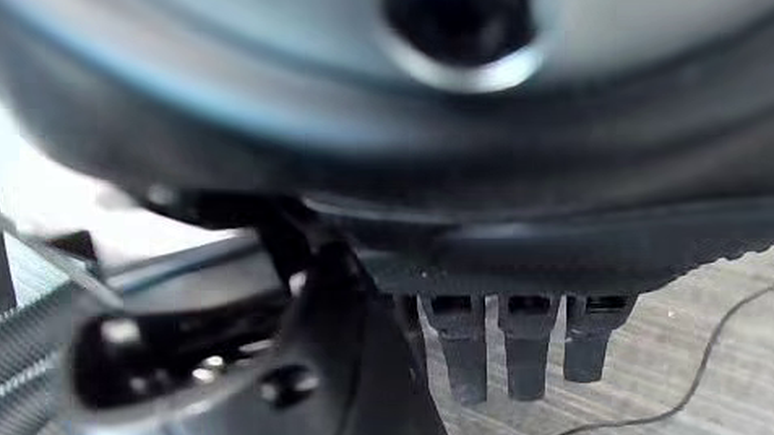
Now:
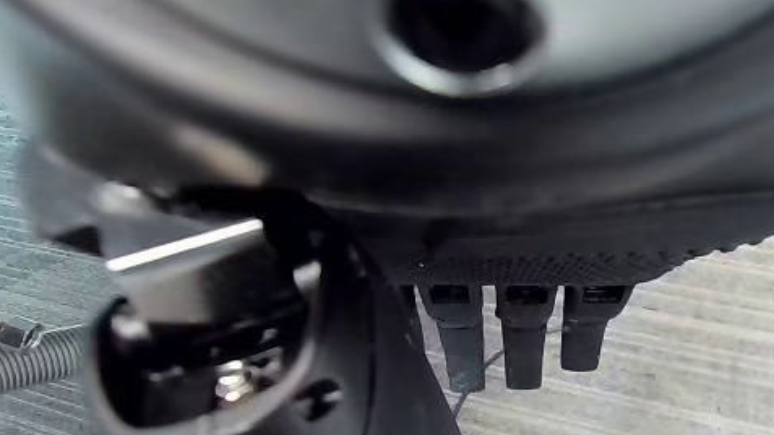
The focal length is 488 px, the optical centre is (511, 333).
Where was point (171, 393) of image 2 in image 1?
on the gripper
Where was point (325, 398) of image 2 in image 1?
on the gripper
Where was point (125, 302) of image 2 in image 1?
on the gripper
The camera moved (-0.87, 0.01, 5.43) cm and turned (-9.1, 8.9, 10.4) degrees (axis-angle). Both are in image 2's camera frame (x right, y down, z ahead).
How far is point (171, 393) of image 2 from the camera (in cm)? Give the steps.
Same point in image 1: it moves with the camera, so can't triangulate
Depth ≈ 5.5 cm
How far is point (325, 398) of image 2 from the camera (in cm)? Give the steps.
Same point in image 1: it moves with the camera, so can't triangulate
Depth ≈ 5.8 cm
